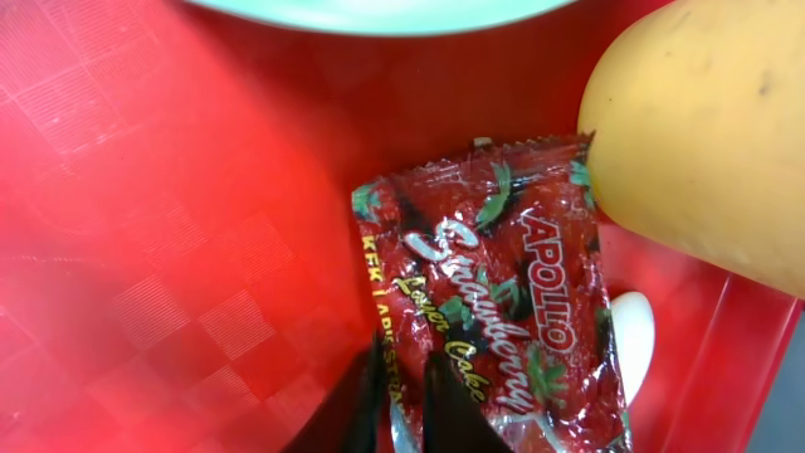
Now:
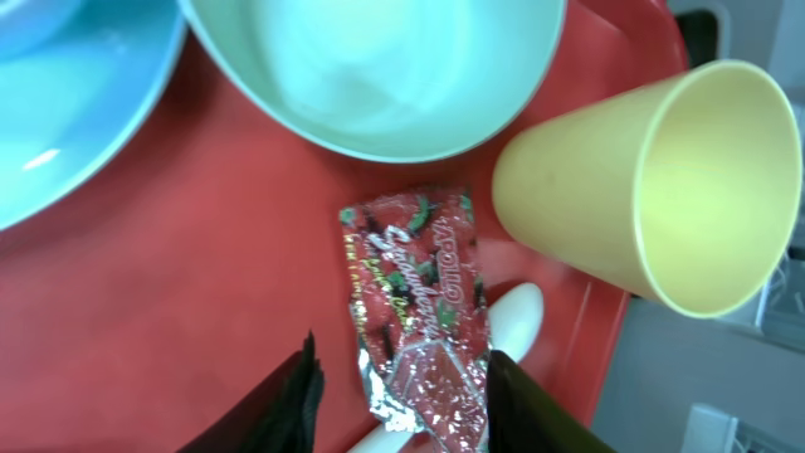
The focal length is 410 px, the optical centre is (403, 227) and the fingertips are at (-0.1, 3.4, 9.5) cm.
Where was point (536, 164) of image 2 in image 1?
[709, 61]
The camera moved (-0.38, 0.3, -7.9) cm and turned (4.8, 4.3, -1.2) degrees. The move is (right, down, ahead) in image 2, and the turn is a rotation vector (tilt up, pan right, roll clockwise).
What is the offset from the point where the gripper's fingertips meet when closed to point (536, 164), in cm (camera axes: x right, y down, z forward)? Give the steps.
Match in image 1: (709, 61)
Lens distortion: small
Without the rotation = (709, 61) rotated by (-4.8, -4.3, 1.2) degrees = (659, 112)
Shift in x = 659 − 536 = 123 px
Pixels from centre = 659 − 403 = 256 px
Depth = (focal length × move right − pixels from centre × move ahead) / shift = (410 × (-0.38) − 256 × (-7.9)) / 123 = (-155.8 − (-2022.4)) / 123 = 1866.6 / 123 = 15.2 cm
Right of the camera = (x − centre x) × depth / focal length = (536 − 403) × 15.2 / 410 = 4.9 cm
Down from the camera = (y − centre y) × depth / focal length = (164 − 227) × 15.2 / 410 = -2.3 cm
From the fingertips = (right, down, depth) − fingertips = (4.9, -2.3, 15.2) − (-0.1, 3.4, 9.5) = (5.0, -5.7, 5.7) cm
Would the fingertips close on that exact spot? no
